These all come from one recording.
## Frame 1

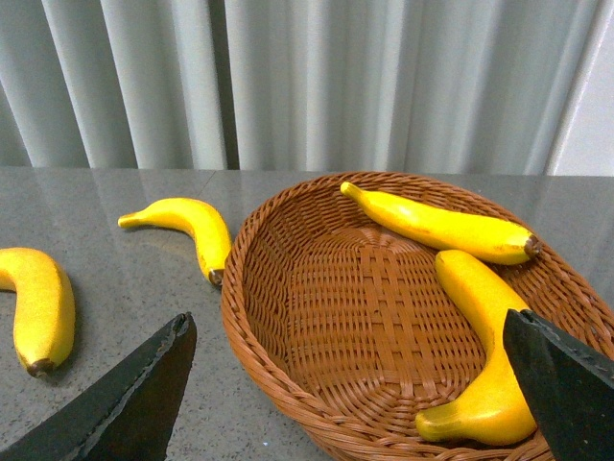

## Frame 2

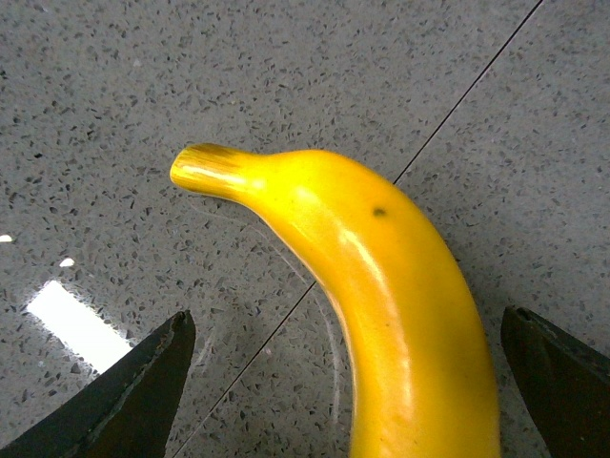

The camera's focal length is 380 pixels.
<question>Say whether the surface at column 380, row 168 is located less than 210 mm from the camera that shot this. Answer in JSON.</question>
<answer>{"estimate": true}</answer>
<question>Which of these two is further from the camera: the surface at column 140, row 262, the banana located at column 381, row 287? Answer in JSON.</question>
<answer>{"estimate": "surface at column 140, row 262"}</answer>
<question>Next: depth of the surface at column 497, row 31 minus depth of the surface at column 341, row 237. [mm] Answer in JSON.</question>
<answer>{"estimate_mm": 62}</answer>
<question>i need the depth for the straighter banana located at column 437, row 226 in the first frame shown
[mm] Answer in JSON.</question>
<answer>{"estimate_mm": 367}</answer>
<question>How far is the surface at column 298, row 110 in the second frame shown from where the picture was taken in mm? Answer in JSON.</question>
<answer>{"estimate_mm": 148}</answer>
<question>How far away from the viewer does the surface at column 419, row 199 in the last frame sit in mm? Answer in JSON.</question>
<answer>{"estimate_mm": 142}</answer>
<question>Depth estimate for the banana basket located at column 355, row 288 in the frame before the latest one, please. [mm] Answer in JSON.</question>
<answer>{"estimate_mm": 347}</answer>
